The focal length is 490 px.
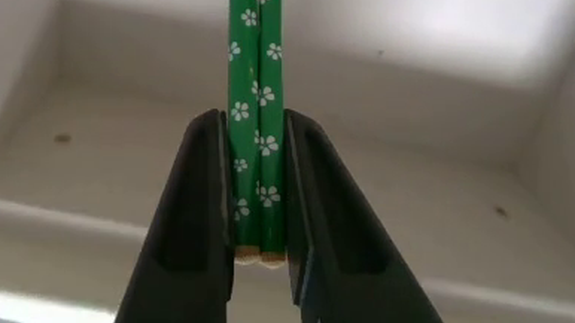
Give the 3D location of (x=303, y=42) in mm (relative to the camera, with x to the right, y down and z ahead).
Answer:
(9, -77, 314)

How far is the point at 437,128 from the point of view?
354 millimetres

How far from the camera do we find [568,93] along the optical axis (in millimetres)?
325

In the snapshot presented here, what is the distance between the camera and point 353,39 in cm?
31.6

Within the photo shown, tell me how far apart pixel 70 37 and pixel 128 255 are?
6.46 inches

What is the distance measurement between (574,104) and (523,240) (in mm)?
93

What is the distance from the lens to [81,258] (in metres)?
0.21

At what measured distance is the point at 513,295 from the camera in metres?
0.25

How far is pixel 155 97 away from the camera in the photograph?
12.84 inches

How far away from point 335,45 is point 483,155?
133 mm

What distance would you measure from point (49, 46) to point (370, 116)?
0.22 meters

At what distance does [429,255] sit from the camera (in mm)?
260

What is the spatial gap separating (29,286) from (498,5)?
11.93 inches

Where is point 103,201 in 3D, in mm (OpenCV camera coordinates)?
(-88, 20, 225)

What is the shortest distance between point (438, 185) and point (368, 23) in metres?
0.11

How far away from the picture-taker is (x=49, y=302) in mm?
190

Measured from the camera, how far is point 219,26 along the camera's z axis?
304 mm

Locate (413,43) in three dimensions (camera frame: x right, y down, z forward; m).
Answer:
(0.079, -0.076, 0.322)
